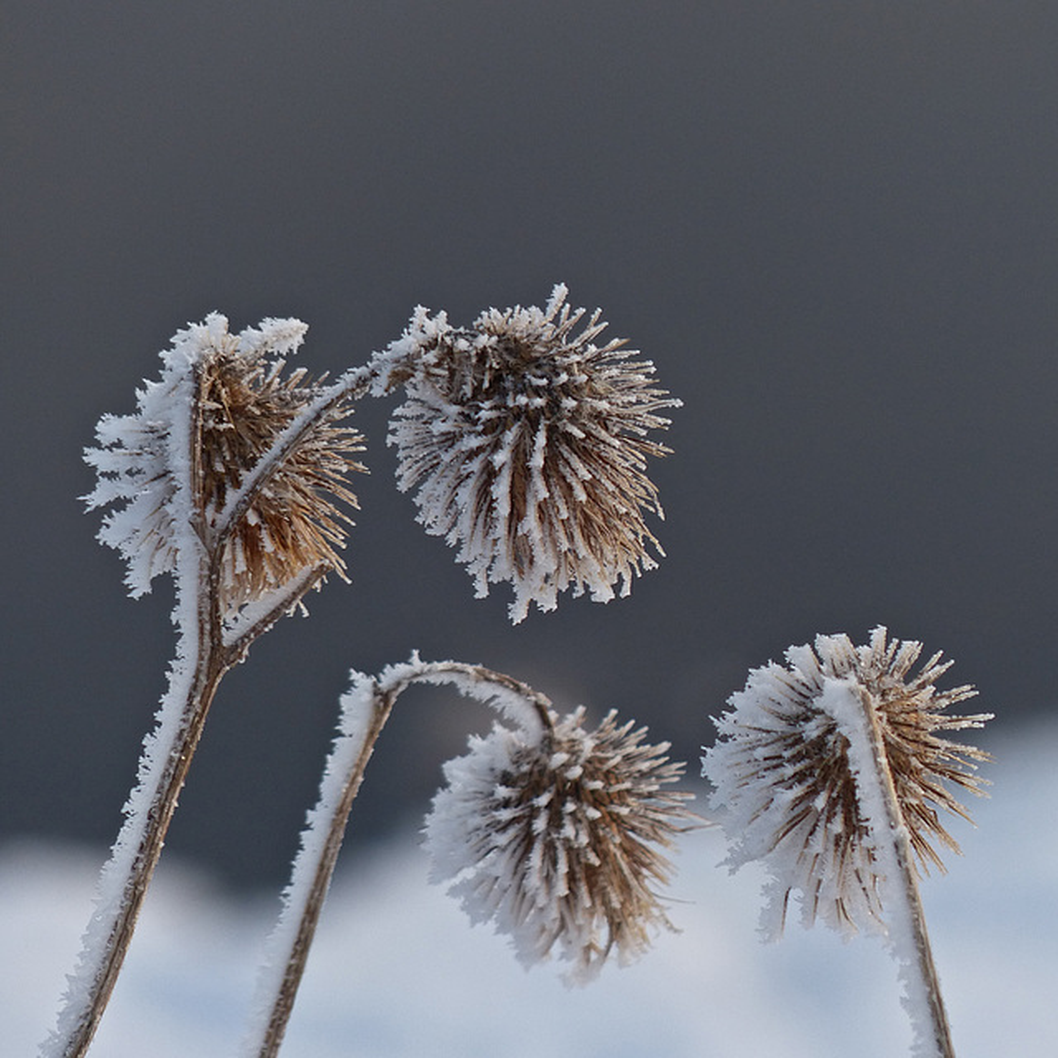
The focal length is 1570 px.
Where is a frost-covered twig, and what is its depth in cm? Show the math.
Position in the image: (281, 524)
Edge pixels: (43, 1053), (599, 326)
Apparent size = √((599 − 43)² + (1053 − 326)²) = 915 px
Real size ≈ 9.1 cm
Depth = focal length × real size / apparent size = 1570 × 9.1 / 915 = 15.6 cm
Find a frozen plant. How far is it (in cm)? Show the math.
Position in the image: (501, 832)
Edge pixels: (290, 881), (686, 795)
Apparent size = √((686 − 290)² + (881 − 795)²) = 405 px
Real size ≈ 3.7 cm
Depth = focal length × real size / apparent size = 1570 × 3.7 / 405 = 14.3 cm
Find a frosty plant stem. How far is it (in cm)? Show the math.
Position in the image: (207, 576)
Edge pixels: (78, 1057), (266, 323)
Apparent size = √((266 − 78)² + (1057 − 323)²) = 758 px
Real size ≈ 7.6 cm
Depth = focal length × real size / apparent size = 1570 × 7.6 / 758 = 15.7 cm
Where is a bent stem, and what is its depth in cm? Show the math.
Position in the image: (334, 820)
Edge pixels: (242, 1052), (453, 662)
Apparent size = √((453 − 242)² + (1052 − 662)²) = 443 px
Real size ≈ 3.8 cm
Depth = focal length × real size / apparent size = 1570 × 3.8 / 443 = 13.5 cm
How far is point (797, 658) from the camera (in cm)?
14.7
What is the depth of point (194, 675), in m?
0.147
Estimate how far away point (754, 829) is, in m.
0.145
